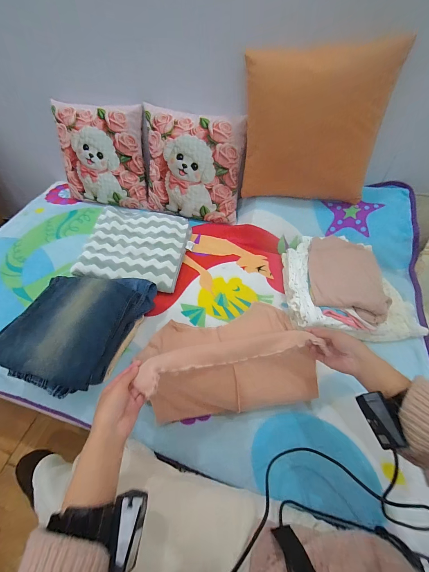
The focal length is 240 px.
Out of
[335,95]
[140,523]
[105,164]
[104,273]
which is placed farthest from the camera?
[105,164]

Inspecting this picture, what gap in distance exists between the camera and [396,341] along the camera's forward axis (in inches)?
25.27

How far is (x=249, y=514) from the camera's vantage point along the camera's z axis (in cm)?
37.4

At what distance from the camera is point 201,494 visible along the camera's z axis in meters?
0.392

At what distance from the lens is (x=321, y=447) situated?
514mm

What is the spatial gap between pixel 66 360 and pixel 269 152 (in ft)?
2.617

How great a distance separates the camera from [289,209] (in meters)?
0.851

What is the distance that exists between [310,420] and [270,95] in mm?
838

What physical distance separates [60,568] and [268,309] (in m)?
0.606

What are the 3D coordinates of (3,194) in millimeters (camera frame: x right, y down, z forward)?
(-1179, -510, 1357)

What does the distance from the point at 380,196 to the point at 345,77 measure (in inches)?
15.84

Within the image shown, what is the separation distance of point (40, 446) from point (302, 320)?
106.6 centimetres

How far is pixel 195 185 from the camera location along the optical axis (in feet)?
2.912

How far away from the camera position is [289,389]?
0.538m

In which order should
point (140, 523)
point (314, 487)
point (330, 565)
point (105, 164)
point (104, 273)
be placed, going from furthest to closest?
point (105, 164) > point (104, 273) > point (314, 487) > point (330, 565) > point (140, 523)

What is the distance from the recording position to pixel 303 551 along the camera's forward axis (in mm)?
323

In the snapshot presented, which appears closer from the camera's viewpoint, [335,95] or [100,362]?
[100,362]

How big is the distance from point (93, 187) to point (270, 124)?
2.373 feet

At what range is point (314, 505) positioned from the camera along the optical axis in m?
0.471

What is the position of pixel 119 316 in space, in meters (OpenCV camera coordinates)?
(-0.223, 0.072, 0.570)

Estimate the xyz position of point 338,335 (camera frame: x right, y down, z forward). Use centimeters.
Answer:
(23.0, 9.2, 45.2)

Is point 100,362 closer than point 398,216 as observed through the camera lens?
Yes

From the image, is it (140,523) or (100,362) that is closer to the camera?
(140,523)
